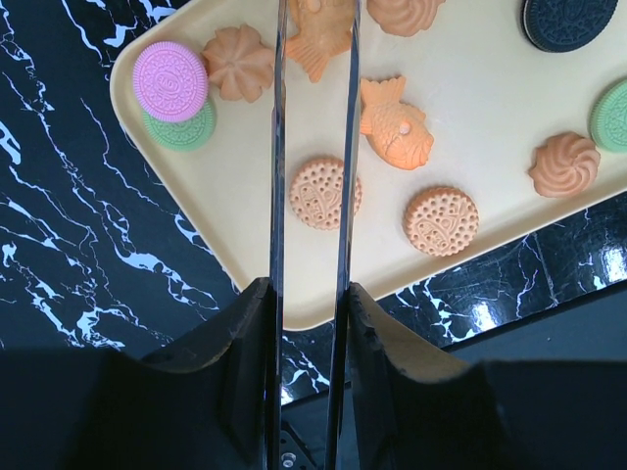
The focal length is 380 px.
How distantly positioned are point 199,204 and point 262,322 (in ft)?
0.554

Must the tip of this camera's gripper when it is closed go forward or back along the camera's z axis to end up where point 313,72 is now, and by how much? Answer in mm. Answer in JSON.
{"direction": "forward", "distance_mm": 67}

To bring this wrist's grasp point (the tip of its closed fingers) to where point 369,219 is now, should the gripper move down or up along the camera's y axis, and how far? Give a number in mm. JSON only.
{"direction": "up", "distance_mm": 32}

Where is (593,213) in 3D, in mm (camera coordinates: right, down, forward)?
(194, -17, 264)

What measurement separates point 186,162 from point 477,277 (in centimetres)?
22.5

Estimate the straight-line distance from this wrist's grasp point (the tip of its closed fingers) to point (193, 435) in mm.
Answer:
92

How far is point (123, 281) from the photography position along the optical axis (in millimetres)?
297

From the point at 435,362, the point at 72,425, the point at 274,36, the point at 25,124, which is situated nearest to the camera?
the point at 72,425

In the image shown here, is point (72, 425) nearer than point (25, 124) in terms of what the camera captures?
Yes

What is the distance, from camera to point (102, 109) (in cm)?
24.5

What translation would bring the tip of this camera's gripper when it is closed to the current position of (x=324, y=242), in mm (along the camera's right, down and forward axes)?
(9, -17, 126)

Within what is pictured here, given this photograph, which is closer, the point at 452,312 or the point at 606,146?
the point at 606,146

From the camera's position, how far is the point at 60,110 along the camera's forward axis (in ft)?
0.806

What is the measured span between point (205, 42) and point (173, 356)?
0.685 feet

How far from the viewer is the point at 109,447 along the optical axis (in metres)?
0.038

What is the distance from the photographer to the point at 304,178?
0.245 metres

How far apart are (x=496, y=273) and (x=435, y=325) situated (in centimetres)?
6.2

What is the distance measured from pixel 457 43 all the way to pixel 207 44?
0.479 feet

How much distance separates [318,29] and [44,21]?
166 mm

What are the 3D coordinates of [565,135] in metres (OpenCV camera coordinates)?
(0.157, -0.064, 0.236)

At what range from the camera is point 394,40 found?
22.2 centimetres

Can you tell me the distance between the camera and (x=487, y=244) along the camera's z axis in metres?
0.263

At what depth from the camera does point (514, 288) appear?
289 millimetres

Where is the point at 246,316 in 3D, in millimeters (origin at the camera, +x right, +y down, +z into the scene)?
(-18, 21, 101)

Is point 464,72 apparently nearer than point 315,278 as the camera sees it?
Yes

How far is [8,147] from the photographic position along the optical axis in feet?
0.841

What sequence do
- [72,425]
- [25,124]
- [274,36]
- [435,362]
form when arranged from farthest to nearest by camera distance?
[25,124], [274,36], [435,362], [72,425]
